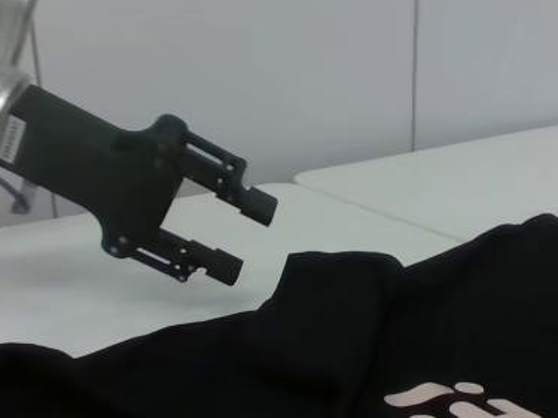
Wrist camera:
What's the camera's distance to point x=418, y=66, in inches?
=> It's 39.4 in away.
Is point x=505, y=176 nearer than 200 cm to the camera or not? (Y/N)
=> Y
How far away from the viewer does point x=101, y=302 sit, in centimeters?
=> Roughly 58.4 cm from the viewpoint.
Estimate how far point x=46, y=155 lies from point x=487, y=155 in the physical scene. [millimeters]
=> That's roughly 567 mm.
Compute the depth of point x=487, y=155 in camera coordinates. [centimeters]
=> About 95.7 cm from the camera.
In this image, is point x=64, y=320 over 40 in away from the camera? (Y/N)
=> N
